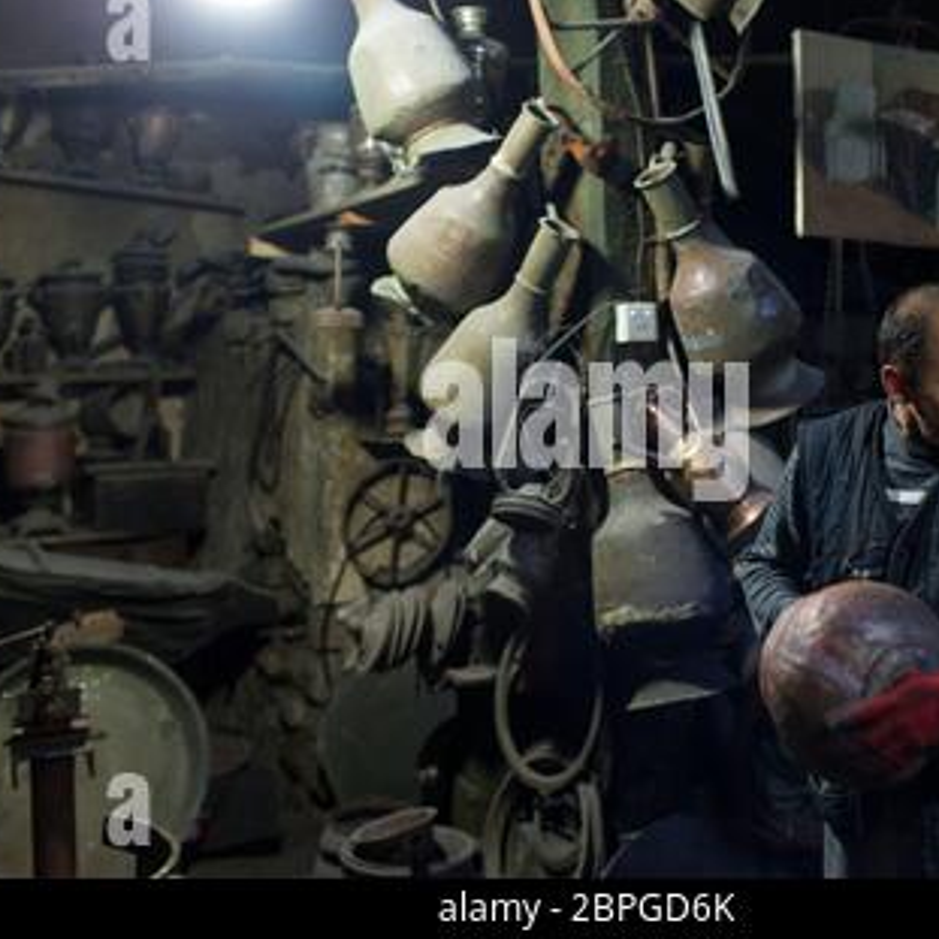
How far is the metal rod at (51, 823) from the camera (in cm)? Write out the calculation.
Edges: (51, 756), (55, 878)
Real size ≈ 32.3 cm
Size in the image = sqrt((55 - 51)^2 + (878 - 756)^2) = 122 px
Focal length ≈ 1210 px
Distance = focal length * real size / size in the image = 1210 * 32.3 / 122 = 320.4 cm
